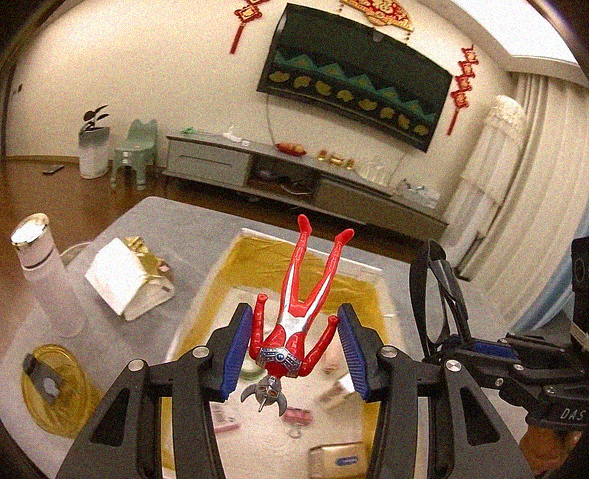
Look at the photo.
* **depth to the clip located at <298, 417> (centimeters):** 22
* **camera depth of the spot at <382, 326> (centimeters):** 27
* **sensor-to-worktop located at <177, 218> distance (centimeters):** 50
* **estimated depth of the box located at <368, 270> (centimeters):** 32
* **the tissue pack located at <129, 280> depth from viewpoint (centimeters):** 25
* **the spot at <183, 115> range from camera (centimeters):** 142
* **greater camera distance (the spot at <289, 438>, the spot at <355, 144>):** spot at <355, 144>
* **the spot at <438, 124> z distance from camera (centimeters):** 145
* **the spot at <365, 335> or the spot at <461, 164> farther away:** spot at <461, 164>
